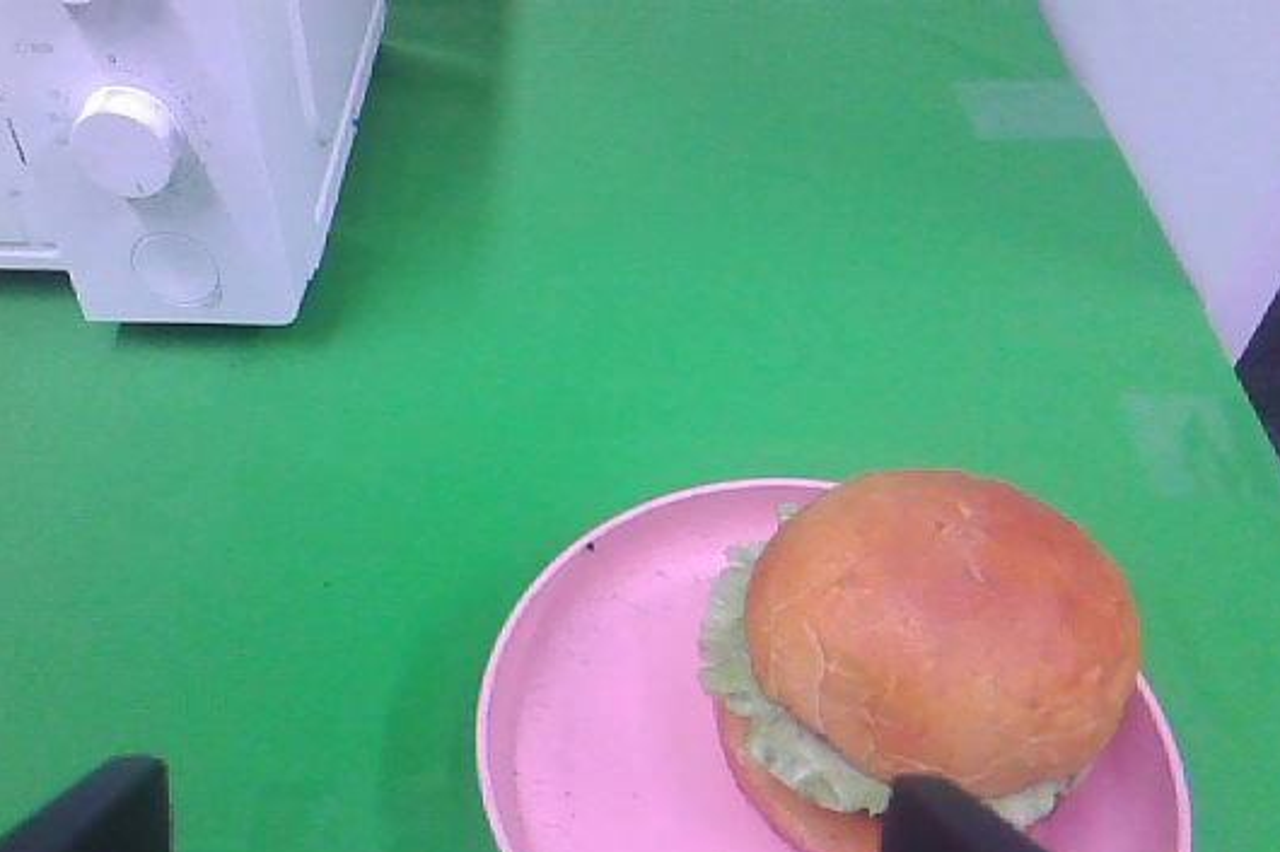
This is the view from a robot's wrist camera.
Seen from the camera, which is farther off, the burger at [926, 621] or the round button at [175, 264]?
round button
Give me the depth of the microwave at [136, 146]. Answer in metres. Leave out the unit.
0.432
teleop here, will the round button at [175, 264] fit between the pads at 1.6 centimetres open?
No
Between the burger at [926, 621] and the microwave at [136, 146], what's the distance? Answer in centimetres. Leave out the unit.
31.5
